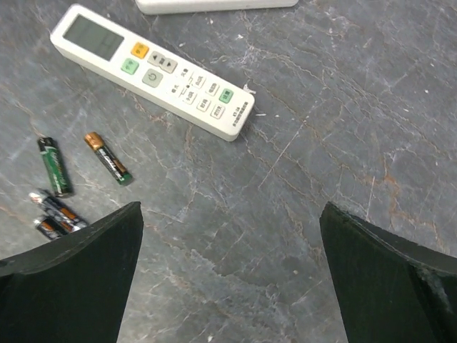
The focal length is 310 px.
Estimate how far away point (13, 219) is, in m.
0.210
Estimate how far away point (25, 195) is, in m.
0.213
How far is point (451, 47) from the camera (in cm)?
27.2
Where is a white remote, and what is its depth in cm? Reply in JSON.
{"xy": [141, 66], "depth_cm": 21.7}
